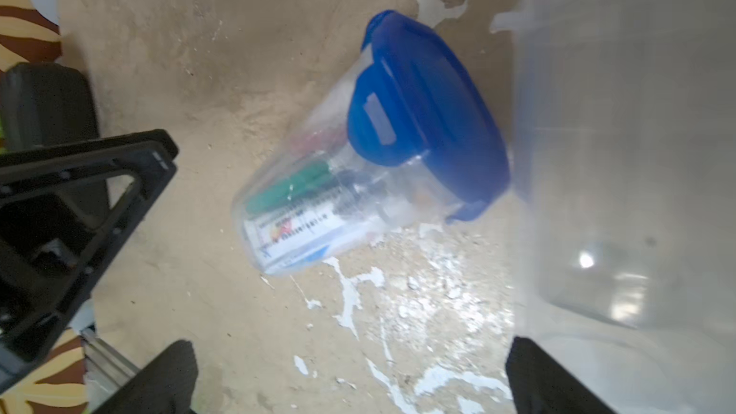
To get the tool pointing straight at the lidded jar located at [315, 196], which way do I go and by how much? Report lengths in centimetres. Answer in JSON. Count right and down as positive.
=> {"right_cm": -1.7, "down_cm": -1.1}
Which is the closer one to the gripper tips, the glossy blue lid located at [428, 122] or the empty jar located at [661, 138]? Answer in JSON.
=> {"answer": "glossy blue lid"}
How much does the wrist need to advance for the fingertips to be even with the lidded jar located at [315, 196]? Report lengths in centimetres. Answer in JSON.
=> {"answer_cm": 7.0}
